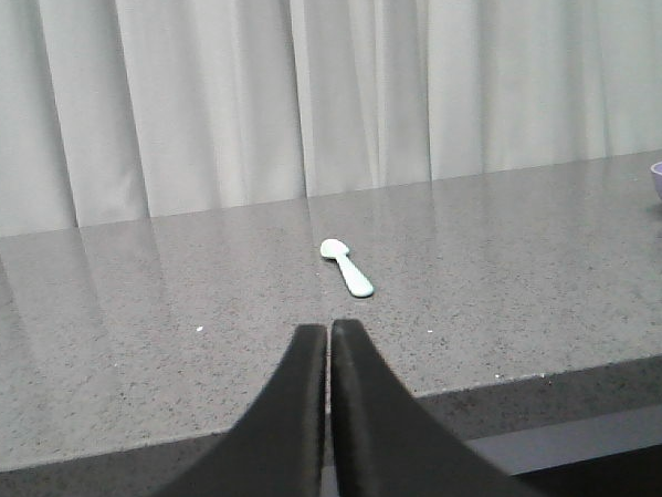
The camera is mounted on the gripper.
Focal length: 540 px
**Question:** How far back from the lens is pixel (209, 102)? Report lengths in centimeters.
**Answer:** Maybe 93 centimeters.

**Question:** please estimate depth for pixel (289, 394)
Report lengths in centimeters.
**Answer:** Looks like 9 centimeters.

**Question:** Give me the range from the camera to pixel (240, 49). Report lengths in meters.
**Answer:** It's roughly 0.87 meters from the lens.

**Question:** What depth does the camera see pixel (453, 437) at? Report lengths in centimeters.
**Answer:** Maybe 8 centimeters.

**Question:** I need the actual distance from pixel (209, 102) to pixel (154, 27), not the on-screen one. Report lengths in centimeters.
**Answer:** The distance is about 14 centimeters.

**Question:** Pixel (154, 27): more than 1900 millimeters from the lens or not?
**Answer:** No.

